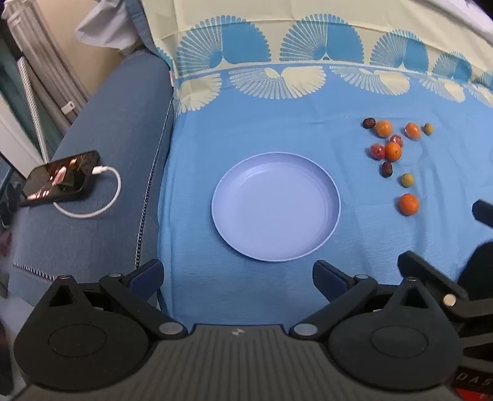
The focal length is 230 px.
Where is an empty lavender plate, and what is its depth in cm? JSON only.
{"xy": [276, 207], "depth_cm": 36.0}
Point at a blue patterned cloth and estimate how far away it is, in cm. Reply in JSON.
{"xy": [277, 123], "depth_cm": 47.4}
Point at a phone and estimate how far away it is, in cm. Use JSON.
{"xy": [62, 177], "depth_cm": 24.5}
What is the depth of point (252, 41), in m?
0.510
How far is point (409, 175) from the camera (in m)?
0.329
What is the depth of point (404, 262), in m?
0.108
